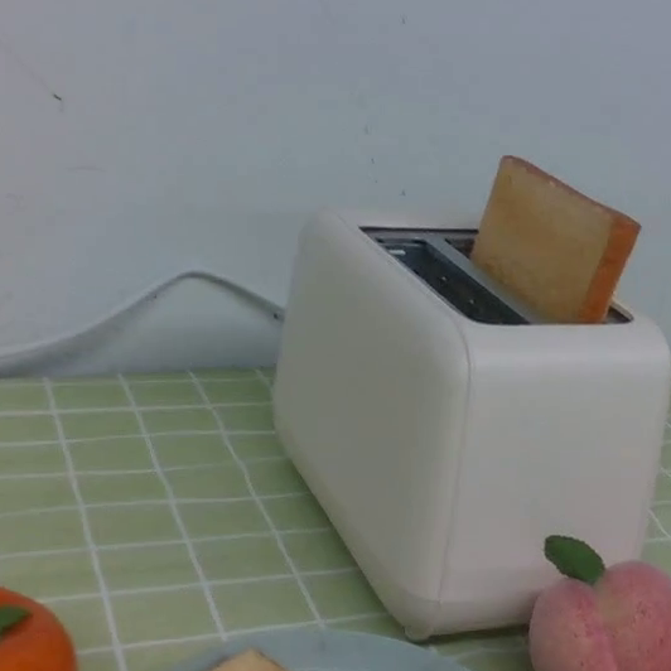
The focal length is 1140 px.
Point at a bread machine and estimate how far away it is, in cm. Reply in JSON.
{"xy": [482, 434], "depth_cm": 49.9}
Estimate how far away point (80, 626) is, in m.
0.535
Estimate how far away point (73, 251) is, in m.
0.757
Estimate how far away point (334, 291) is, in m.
0.611
